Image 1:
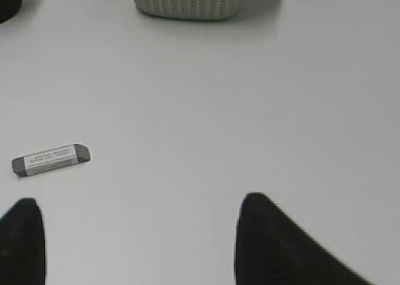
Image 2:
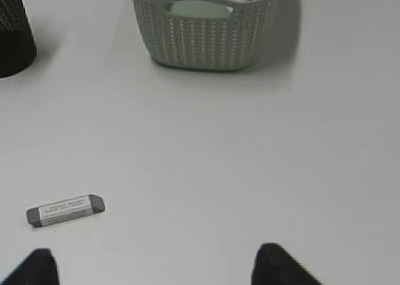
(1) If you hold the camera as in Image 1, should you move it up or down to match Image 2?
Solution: up
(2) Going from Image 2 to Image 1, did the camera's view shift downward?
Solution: yes
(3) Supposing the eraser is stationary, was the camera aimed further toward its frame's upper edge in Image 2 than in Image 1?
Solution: yes
